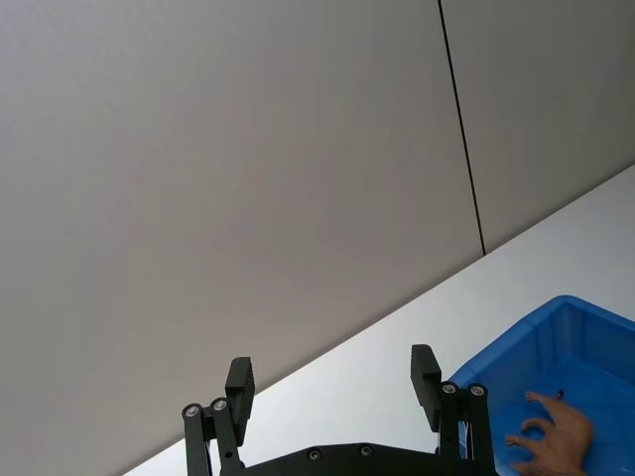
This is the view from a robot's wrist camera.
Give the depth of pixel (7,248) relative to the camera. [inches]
12.6 inches

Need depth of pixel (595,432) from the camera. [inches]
12.3 inches

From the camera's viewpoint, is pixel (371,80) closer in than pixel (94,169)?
no

